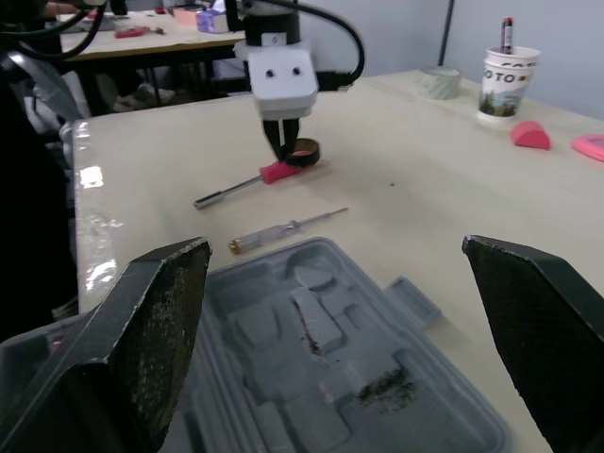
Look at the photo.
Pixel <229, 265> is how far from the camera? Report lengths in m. About 0.285 m
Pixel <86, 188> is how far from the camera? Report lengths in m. About 0.440 m
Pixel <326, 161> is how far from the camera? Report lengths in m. About 0.468 m
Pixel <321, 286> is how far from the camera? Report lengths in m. About 0.273 m
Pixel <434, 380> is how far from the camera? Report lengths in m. About 0.213 m
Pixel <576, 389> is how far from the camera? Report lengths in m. About 0.061 m
